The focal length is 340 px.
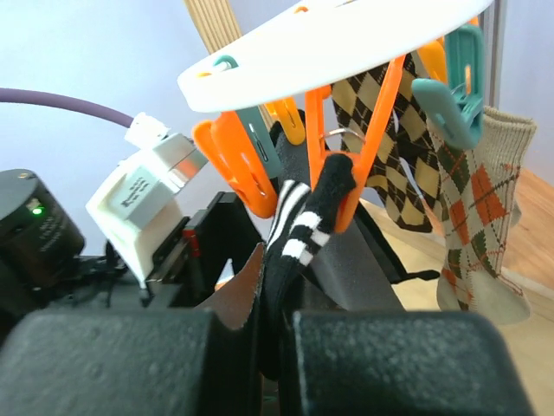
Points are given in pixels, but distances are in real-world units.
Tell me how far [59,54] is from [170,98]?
153 millimetres

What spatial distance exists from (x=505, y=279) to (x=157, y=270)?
259 millimetres

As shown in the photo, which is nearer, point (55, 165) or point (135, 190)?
point (135, 190)

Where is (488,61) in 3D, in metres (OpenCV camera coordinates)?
(0.382, -0.256, 0.586)

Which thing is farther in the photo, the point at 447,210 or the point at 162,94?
the point at 162,94

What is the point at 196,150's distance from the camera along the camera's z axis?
182 mm

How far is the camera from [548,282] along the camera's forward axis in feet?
1.60

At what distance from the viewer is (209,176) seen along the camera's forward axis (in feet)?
2.05

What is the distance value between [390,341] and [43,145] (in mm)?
620

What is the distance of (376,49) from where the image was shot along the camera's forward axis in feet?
0.26

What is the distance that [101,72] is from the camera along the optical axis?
0.47 metres

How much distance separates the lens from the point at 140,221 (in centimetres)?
16.8

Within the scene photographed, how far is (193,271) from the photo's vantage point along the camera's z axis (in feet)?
0.67

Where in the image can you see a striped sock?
[294, 227]

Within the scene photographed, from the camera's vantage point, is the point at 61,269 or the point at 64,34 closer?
the point at 61,269

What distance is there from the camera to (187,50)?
478 millimetres

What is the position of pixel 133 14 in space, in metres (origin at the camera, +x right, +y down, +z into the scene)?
(-0.184, -0.254, 0.438)

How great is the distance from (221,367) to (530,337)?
55.8cm
